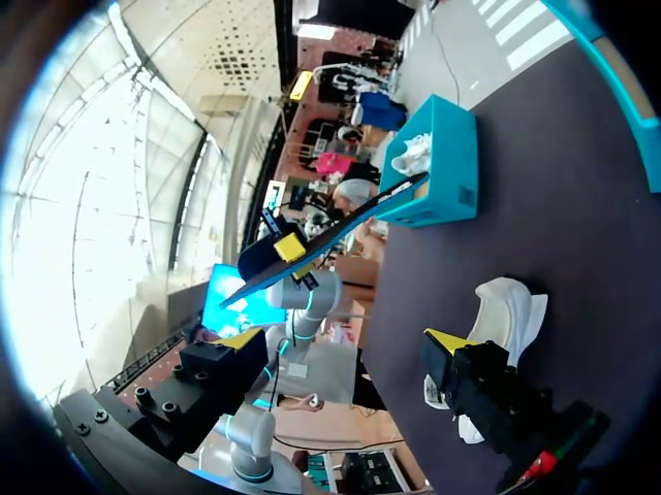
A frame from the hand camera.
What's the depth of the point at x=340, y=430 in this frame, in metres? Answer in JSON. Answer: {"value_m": 2.448}
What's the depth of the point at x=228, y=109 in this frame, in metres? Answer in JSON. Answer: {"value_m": 4.572}
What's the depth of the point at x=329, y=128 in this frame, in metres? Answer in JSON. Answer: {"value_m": 6.063}
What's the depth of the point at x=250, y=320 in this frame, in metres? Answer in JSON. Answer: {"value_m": 1.447}
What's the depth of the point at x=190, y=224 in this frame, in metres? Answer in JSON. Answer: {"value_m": 4.858}
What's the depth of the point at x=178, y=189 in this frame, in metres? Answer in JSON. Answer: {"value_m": 4.282}
